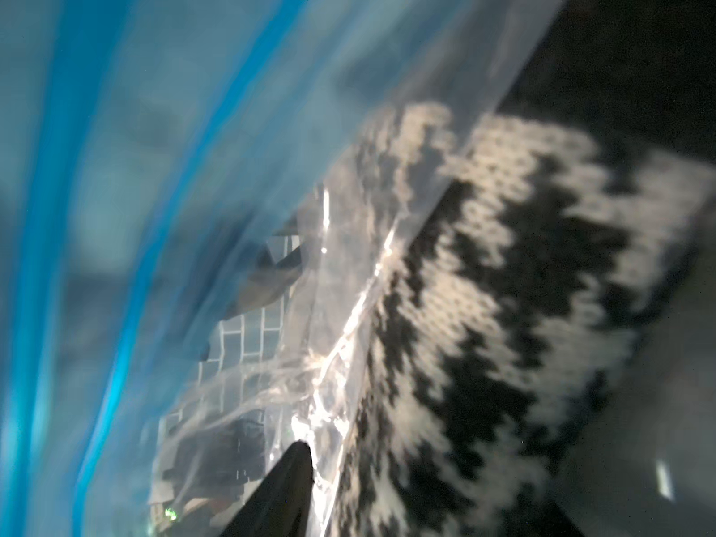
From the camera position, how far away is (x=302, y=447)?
0.086m

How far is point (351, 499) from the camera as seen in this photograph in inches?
2.70

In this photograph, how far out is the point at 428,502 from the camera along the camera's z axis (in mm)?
57

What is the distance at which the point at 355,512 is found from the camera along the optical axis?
65mm

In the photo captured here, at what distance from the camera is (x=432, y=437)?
5.8 centimetres

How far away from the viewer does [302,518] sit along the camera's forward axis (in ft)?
0.274
